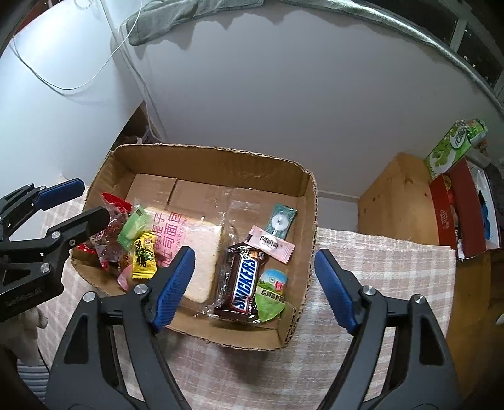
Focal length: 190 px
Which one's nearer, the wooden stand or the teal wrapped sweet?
The teal wrapped sweet.
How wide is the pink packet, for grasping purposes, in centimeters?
Approximately 2.0cm.
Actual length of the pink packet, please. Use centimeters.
Approximately 4.9cm.
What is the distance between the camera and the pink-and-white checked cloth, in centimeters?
Approximately 19.3cm.
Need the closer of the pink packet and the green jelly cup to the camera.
The green jelly cup.
